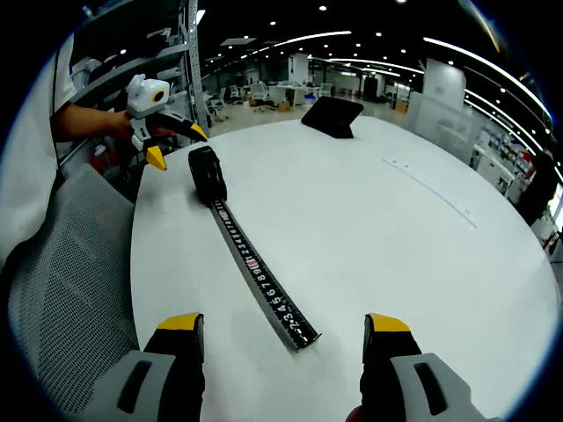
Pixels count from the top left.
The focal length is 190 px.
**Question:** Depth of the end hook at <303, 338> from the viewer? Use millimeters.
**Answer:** 138 mm.

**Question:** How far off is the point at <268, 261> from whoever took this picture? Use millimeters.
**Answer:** 212 mm.

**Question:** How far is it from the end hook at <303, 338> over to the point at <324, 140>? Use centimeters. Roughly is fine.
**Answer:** 49 cm.

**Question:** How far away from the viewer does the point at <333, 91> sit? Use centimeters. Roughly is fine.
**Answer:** 452 cm.

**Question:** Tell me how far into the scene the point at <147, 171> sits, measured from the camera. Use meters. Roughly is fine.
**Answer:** 0.42 m.

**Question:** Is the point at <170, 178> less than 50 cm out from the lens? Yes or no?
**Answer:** Yes.

